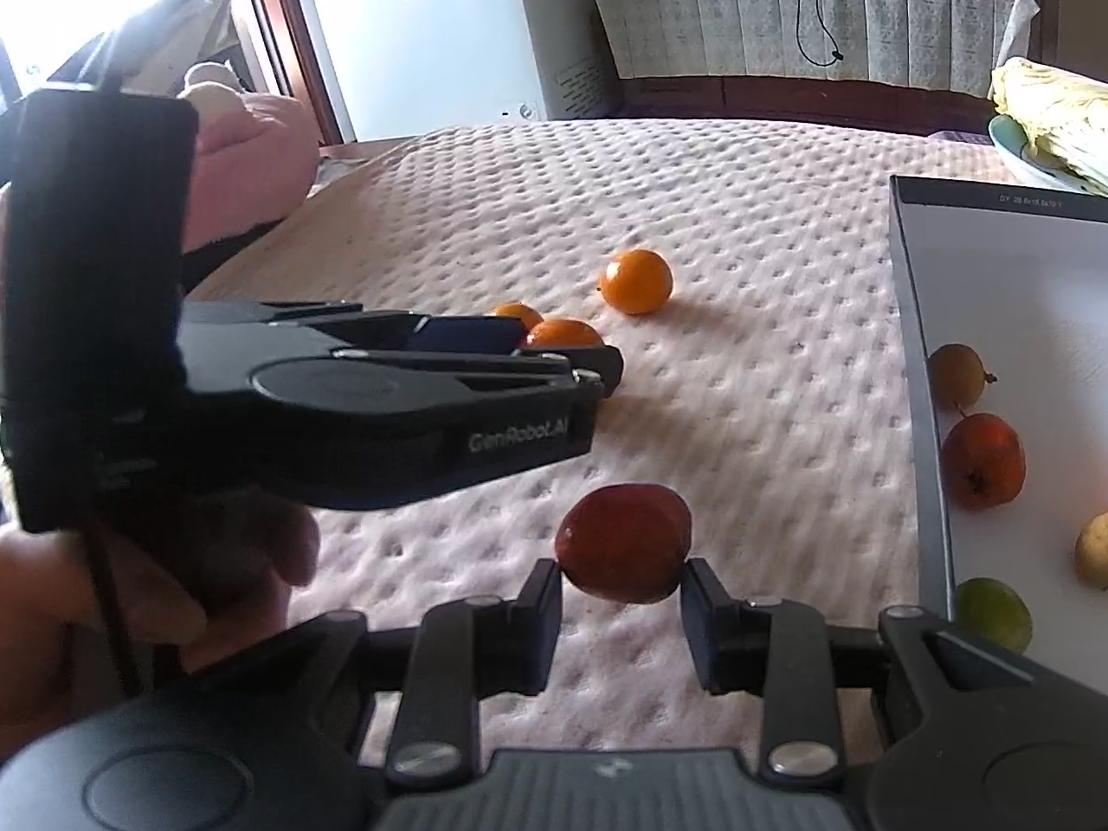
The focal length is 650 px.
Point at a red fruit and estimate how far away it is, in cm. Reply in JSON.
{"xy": [623, 543], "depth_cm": 14.0}
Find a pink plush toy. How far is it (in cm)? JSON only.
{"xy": [258, 144], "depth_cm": 44.8}
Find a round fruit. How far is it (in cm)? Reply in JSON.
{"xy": [984, 457], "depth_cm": 17.8}
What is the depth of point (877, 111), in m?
1.501
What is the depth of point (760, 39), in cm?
151.8
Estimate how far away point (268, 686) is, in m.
0.070
